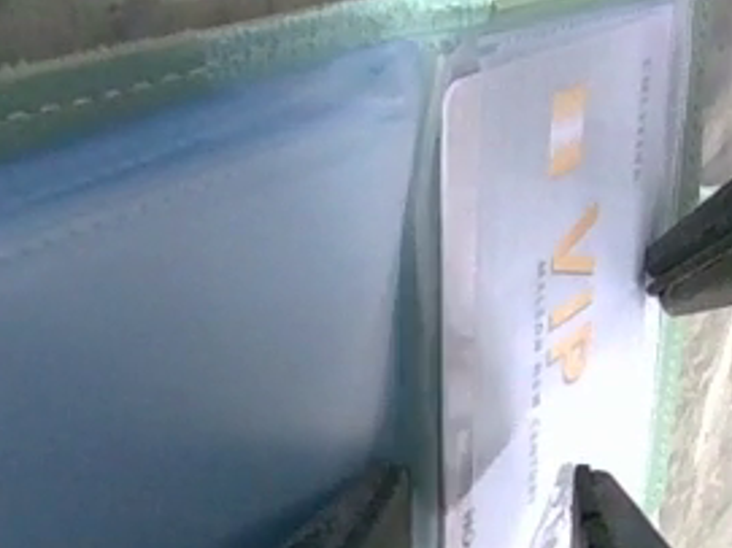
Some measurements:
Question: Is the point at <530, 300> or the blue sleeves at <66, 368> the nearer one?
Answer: blue sleeves at <66, 368>

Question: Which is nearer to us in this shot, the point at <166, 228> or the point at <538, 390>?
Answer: point at <166, 228>

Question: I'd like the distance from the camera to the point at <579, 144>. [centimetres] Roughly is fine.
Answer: 16

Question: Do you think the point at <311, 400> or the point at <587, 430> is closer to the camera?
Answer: point at <311, 400>

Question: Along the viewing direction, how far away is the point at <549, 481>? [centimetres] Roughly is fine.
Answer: 18

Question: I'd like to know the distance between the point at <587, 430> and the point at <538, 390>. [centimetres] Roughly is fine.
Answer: 2

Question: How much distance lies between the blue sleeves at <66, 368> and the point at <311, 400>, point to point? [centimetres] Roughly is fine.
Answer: 4

